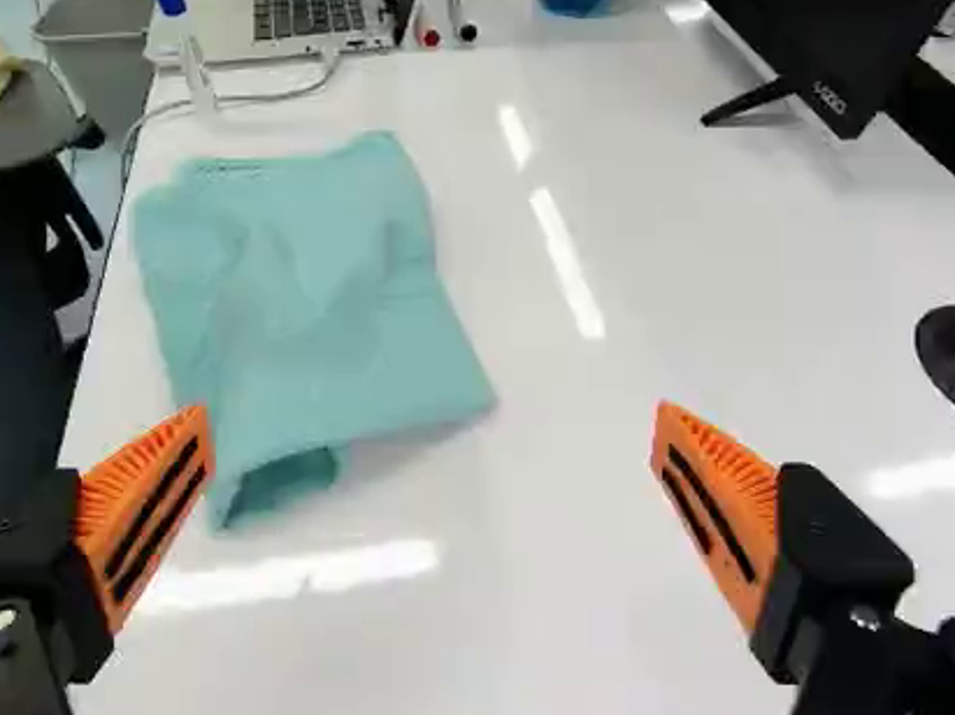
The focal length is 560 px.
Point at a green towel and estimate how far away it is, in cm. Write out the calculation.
Location: (296, 293)
Edge pixels: (165, 358), (436, 268)
Span in the image = sqrt((436 - 165)**2 + (358 - 268)**2) = 286 px
Real span ~ 15.6 cm
Depth = focal length * real span / span in the image = 560 * 15.6 / 286 = 30.5 cm
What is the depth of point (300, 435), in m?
0.24
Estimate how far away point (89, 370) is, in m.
0.29
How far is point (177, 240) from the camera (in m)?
0.34
